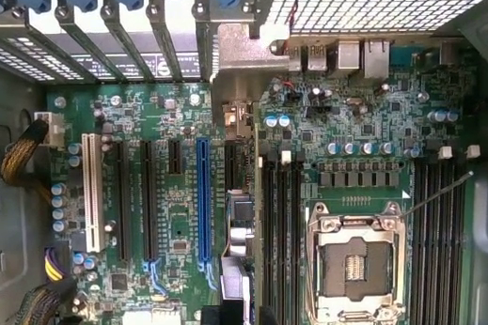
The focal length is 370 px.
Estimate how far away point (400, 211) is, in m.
0.280
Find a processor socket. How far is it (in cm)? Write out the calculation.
Position in the image: (355, 252)
Opposite edges: (355, 215), (355, 320)
Apparent size = 320 - 215 = 105 px
Real size ~ 8.2 cm
Depth = focal length * real size / apparent size = 370 * 8.2 / 105 = 28.9 cm
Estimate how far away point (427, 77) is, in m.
0.272
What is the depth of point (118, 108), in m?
0.273
